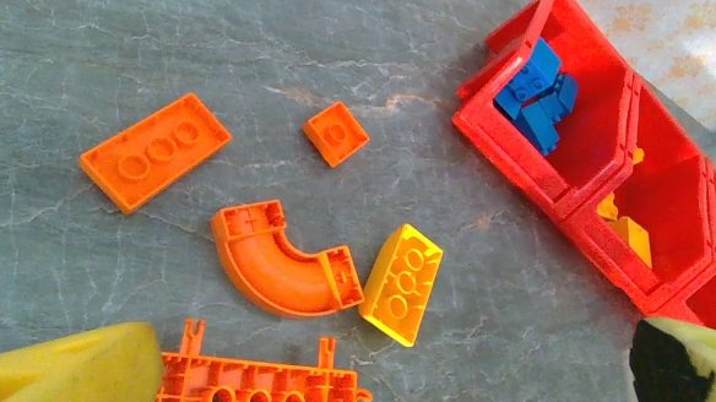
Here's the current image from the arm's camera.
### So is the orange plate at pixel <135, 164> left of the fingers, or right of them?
left

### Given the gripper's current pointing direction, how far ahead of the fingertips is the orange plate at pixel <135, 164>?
roughly 13.0 centimetres

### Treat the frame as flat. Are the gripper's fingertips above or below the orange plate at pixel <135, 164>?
below

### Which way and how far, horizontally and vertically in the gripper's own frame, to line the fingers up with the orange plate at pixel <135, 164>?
left 12.0 centimetres, down 2.4 centimetres

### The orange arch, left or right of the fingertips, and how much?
left 5.5 centimetres

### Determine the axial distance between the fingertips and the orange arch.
roughly 12.5 centimetres

